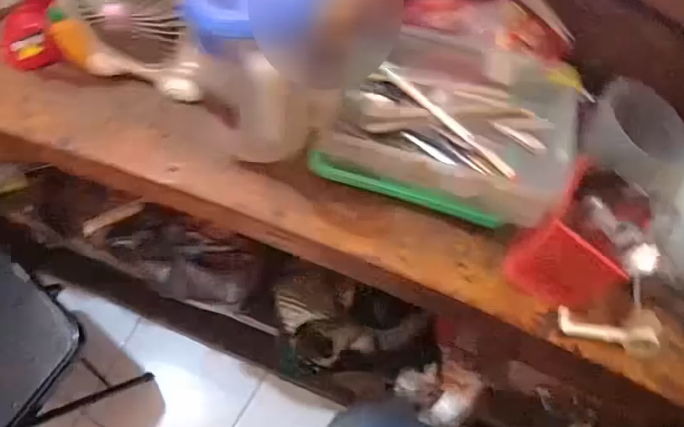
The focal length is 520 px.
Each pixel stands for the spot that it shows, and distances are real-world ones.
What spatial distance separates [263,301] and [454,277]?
17.80 inches

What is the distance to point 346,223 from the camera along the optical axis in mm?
589

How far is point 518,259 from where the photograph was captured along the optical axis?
588 mm

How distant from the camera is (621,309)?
1.957 ft

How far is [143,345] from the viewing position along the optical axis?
1.396 meters

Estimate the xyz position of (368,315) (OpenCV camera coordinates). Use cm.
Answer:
(4.6, 17.5, 87.9)

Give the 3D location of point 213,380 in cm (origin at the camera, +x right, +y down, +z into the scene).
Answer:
(-36.0, 46.6, 136.4)

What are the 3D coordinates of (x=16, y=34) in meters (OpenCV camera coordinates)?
(-0.494, -0.314, 0.670)

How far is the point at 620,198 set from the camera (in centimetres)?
50.0

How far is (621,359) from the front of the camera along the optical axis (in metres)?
0.546

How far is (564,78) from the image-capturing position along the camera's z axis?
62.8 centimetres

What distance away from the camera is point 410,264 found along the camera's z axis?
57.8cm

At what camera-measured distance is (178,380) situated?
1.386 metres
